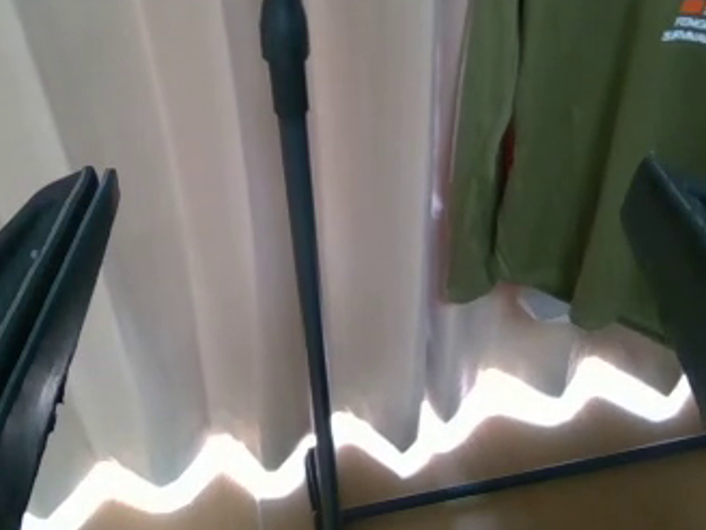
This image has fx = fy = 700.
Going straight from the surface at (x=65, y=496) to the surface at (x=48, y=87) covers 0.773 metres.
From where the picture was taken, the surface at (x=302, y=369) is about 1.048 metres away.
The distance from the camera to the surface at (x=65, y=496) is 1.150 metres.
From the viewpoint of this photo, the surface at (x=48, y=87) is 0.638 metres away.
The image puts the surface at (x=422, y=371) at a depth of 1.093 metres.
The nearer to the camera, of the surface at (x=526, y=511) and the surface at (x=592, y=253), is the surface at (x=592, y=253).
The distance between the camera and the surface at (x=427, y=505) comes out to 1.125 metres.
